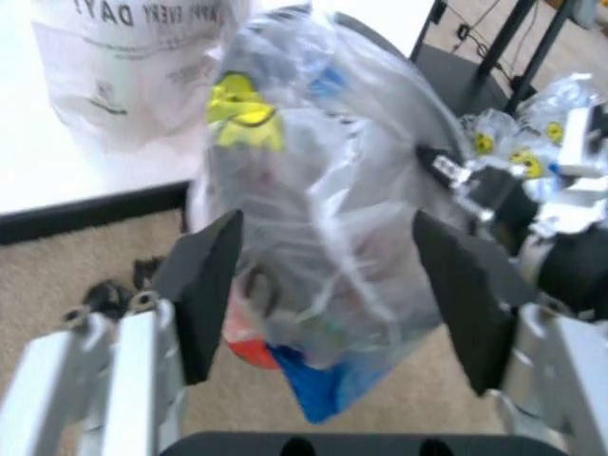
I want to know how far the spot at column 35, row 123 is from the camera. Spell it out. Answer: sixteen inches
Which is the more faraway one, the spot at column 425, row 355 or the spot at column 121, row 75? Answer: the spot at column 425, row 355
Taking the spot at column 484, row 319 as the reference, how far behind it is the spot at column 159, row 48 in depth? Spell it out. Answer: ten inches
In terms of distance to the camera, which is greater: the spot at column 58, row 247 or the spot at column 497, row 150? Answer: the spot at column 497, row 150
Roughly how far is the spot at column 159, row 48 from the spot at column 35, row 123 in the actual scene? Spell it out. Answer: eight inches
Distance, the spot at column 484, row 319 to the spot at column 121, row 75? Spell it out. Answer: fourteen inches
